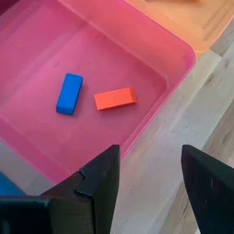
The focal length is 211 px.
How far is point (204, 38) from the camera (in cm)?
30.6
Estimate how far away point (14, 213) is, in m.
0.035
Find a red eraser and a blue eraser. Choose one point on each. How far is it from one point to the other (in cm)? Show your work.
Red eraser: pixel (115, 99), depth ≈ 25.5 cm
Blue eraser: pixel (70, 93), depth ≈ 25.1 cm
Difference in the image plane ≈ 5.4 cm
Depth difference = 25.5 − 25.1 = 0.4 cm
Straight-line distance = √(difference in the image plane² + depth difference²) = √(5.4² + 0.4²) = 5.4 cm
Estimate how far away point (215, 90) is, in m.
0.285
